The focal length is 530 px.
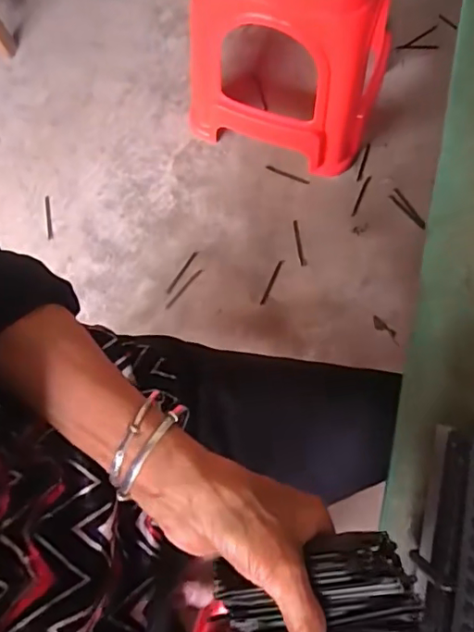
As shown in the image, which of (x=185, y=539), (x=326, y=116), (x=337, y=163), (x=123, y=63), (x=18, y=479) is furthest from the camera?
(x=123, y=63)

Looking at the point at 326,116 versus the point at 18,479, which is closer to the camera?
the point at 18,479

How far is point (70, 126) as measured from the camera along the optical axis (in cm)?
120.7

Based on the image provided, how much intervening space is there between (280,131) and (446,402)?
0.75 meters

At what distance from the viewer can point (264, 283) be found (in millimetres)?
1092

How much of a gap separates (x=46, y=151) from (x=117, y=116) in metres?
0.18

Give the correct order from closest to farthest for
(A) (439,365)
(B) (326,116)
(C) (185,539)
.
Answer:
1. (C) (185,539)
2. (A) (439,365)
3. (B) (326,116)

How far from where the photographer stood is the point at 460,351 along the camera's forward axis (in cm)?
46.5

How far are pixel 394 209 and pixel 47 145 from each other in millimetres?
809

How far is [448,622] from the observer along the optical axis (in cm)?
35.6

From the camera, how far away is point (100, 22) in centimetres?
128.8

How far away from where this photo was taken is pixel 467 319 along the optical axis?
467mm

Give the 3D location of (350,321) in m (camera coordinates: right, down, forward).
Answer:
(0.233, 0.001, 1.071)

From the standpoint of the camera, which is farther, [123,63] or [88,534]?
[123,63]

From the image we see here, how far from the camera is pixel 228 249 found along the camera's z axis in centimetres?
110.4

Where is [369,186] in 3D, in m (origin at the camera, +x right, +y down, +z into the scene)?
(0.298, -0.296, 1.124)

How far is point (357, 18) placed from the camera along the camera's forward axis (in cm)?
74.1

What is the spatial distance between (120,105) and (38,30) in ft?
1.07

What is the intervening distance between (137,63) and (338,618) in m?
1.26

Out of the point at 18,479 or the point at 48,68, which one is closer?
the point at 18,479

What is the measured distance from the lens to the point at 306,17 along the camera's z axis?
76.0cm

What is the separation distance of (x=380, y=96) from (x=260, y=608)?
1.13 metres

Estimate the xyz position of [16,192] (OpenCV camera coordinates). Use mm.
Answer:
(-498, -293, 1198)
